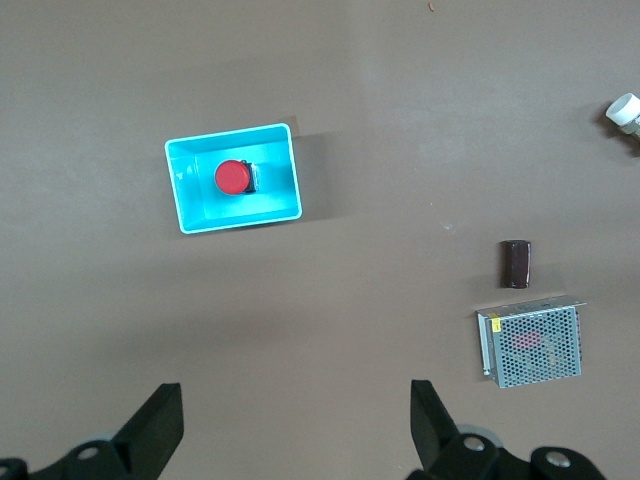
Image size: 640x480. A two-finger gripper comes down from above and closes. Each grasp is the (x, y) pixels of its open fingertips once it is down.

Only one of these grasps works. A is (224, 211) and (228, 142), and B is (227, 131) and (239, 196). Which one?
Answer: A

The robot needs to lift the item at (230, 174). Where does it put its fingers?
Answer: [[235, 202], [239, 152]]

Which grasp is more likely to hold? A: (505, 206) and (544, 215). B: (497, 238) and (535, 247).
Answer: B

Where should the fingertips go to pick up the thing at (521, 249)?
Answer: [[498, 264], [531, 264]]

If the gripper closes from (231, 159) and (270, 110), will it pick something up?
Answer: No

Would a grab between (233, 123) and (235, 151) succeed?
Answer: Yes

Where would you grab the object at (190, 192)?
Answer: [[231, 126], [235, 149]]

